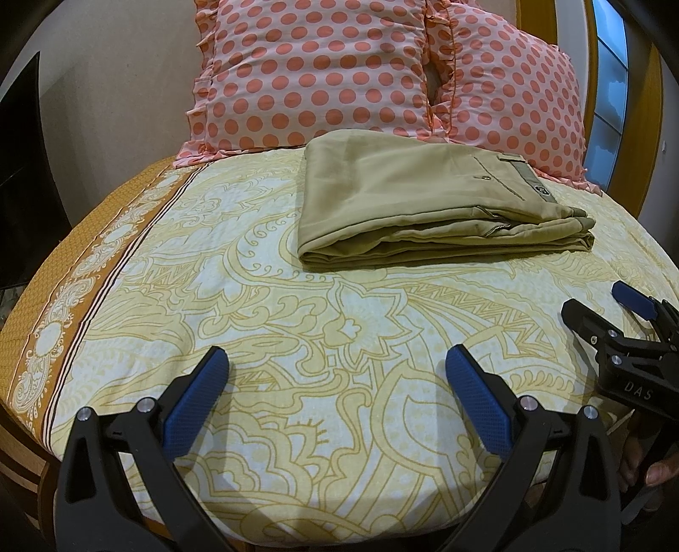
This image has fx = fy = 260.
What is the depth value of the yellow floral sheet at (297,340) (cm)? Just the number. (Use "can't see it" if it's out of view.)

11.8

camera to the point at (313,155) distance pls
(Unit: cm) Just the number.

22.3

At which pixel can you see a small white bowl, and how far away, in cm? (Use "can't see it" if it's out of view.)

can't see it

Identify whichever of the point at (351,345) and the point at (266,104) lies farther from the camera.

point at (266,104)

